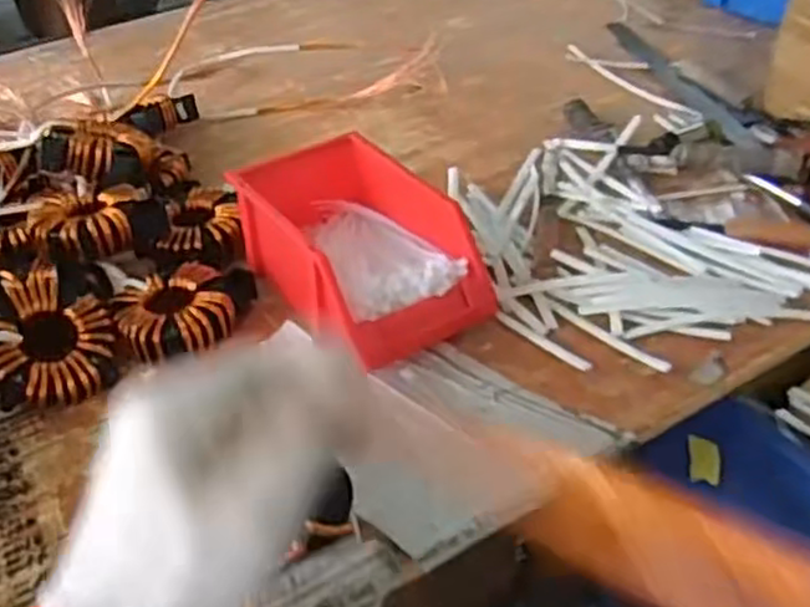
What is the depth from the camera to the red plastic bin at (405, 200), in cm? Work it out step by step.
Edges: (314, 144), (401, 361)
Physical size across the view ≈ 23.0 cm
Size in the image = √((401 − 314)² + (361 − 144)²) = 234 px
Focal length ≈ 830 px
Depth = focal length × physical size ÷ size in the image = 830 × 23.0 ÷ 234 = 81.6 cm
